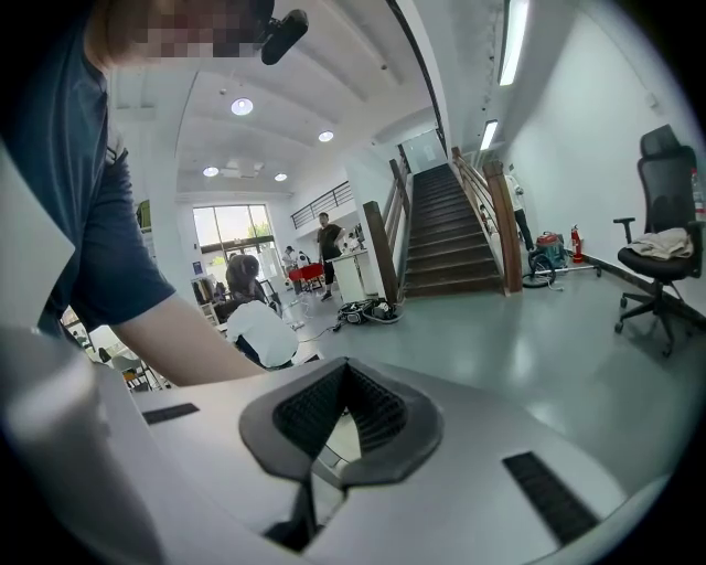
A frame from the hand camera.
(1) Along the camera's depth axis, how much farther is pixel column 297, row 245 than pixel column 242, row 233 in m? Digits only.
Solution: 1.99
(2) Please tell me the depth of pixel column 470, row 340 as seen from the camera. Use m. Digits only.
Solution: 0.97
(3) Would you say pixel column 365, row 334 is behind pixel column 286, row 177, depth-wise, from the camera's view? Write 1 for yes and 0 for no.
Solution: 0
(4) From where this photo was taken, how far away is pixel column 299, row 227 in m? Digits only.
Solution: 8.22
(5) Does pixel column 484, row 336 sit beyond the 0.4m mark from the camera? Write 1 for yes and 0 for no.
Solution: 1
